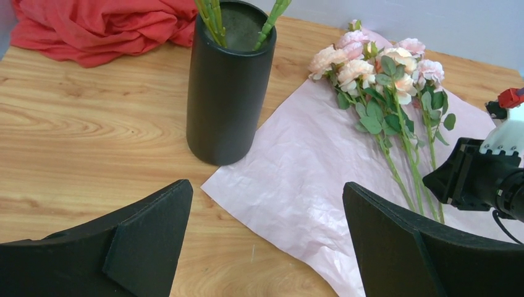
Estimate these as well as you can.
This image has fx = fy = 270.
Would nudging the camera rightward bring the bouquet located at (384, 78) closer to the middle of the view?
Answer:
yes
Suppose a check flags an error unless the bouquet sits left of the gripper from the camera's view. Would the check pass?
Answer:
no
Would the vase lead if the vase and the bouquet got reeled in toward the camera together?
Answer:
yes
